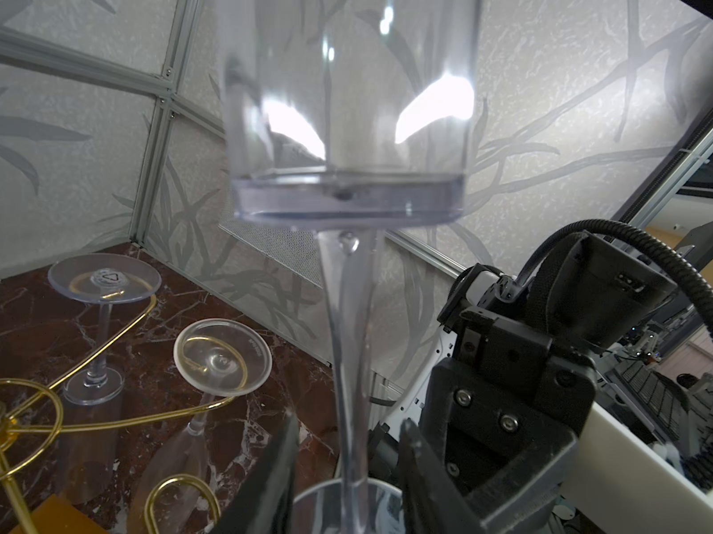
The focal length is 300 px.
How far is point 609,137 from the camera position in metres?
0.610

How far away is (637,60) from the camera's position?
56.8 cm

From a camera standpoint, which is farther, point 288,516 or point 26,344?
point 26,344

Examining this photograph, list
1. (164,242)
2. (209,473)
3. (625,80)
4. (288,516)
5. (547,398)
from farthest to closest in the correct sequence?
(164,242) > (625,80) > (209,473) > (547,398) > (288,516)

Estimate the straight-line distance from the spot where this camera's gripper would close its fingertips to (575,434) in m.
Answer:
0.111

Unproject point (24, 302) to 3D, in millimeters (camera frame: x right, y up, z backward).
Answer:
(-601, -60, -521)

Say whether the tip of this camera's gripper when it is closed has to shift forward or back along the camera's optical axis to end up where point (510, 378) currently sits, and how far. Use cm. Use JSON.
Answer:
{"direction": "forward", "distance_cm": 6.2}

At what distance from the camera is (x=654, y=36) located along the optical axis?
1.816 feet

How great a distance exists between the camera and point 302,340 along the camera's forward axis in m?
0.879

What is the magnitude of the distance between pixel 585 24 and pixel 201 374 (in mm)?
805

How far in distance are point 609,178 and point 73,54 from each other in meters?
1.026

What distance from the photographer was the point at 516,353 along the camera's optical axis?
157 millimetres

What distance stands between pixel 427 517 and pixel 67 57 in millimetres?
760

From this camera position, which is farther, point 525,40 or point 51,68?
point 525,40

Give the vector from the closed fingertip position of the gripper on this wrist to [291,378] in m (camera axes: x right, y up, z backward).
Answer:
(-0.149, -0.193, -0.605)

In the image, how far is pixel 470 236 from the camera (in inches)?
28.03

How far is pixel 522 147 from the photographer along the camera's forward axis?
0.641 meters

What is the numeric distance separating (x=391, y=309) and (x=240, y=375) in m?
0.608

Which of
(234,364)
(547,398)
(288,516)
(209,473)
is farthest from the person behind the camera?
(209,473)

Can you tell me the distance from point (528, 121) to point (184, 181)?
83.4 centimetres

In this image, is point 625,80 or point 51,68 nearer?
point 51,68

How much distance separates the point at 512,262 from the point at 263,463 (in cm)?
75.0

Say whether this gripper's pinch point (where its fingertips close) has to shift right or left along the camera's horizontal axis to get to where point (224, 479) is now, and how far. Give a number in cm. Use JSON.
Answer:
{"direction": "left", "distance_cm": 20.5}

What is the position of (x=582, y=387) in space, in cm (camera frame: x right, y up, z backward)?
(9.9, -5.0, -13.5)

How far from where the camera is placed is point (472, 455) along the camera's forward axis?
15.0cm

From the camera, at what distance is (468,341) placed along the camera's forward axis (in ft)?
0.560

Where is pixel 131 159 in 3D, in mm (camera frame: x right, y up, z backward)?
(-559, 249, -724)
